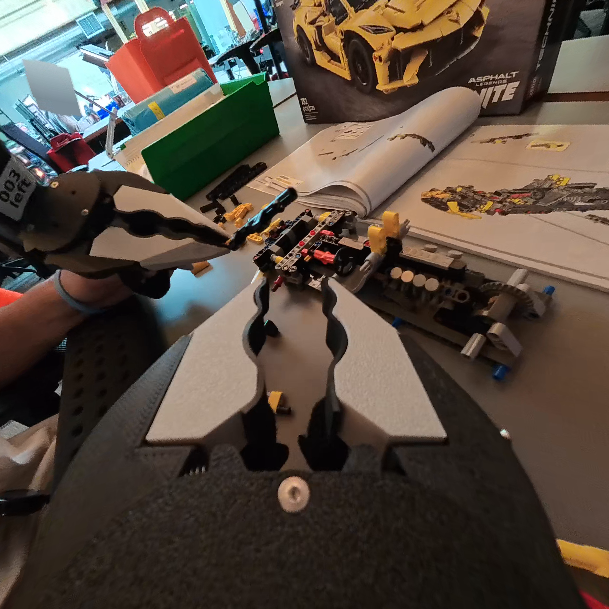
Question: From this vantage point, how far off is the chassis at (x=395, y=272)? Roughly is fine.
Answer: 181 millimeters

Question: Let me know whether the spot at (x=583, y=314) is farther from the camera than 290 millimeters.
Answer: nope

Question: Does the spot at (x=556, y=420) sit beyond the 200 millimeters mark from the camera?
Answer: nope

Question: Compute the depth of the beam at (x=266, y=212) in camera coordinates. Roughly is fine.
Answer: 160 millimeters

